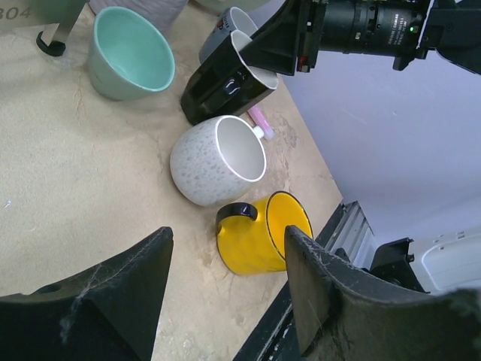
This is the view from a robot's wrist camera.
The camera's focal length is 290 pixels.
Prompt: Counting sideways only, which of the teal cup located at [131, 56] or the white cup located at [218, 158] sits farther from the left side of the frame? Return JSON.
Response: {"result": "the white cup"}

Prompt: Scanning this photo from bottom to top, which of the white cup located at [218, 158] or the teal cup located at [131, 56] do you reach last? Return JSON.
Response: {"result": "the teal cup"}

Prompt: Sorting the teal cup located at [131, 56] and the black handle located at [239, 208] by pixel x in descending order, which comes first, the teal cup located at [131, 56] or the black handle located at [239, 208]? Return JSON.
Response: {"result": "the black handle"}

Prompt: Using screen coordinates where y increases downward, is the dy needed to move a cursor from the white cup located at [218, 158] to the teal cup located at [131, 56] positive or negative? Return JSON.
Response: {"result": "negative"}

